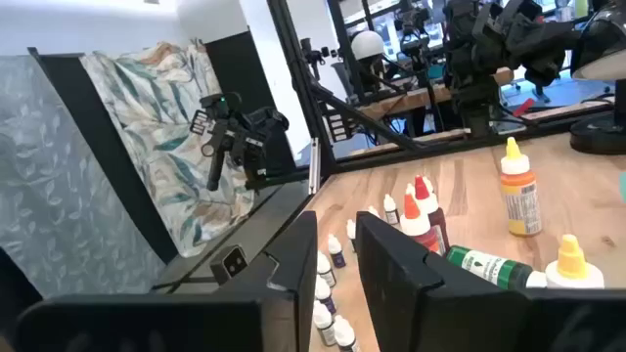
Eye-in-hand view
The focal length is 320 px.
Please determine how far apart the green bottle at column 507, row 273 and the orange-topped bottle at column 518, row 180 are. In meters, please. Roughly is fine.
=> Roughly 0.12 meters.
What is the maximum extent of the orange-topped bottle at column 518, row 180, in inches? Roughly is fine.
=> Roughly 5 inches.
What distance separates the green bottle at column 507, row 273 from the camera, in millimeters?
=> Roughly 290 millimeters.
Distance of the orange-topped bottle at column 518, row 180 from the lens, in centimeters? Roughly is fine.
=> Roughly 36 centimeters.
